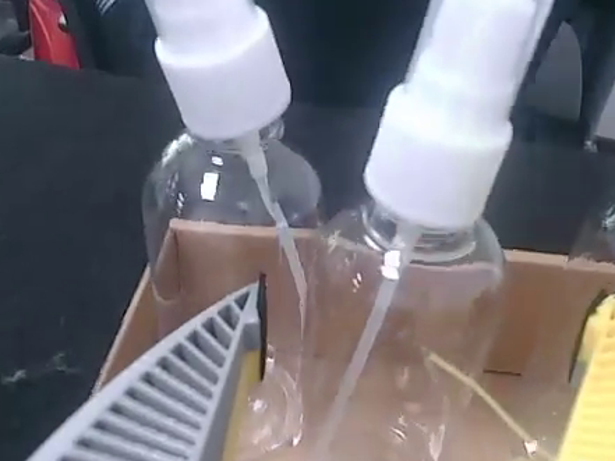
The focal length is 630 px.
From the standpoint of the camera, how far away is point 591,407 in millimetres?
95

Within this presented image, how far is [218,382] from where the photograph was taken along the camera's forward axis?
0.10 metres

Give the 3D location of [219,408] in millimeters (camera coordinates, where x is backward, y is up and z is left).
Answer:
(-103, -28, 14)

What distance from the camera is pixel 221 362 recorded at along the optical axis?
0.370 feet

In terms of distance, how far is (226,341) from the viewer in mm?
118

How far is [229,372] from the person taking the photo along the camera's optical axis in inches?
4.29

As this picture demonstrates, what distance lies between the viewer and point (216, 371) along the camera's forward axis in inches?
4.23

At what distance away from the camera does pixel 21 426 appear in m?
0.29

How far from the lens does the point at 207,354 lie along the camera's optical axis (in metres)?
0.11

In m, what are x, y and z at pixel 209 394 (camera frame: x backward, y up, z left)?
(-0.104, -0.026, 0.016)

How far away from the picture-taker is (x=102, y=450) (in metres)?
0.09
